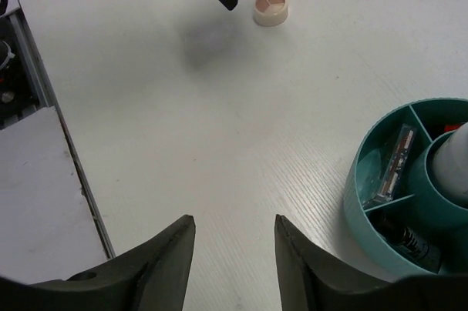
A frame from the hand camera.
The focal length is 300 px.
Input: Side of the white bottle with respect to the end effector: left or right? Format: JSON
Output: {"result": "right"}
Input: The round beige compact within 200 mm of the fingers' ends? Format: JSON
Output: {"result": false}
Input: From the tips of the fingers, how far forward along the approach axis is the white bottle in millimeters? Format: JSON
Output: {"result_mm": 46}
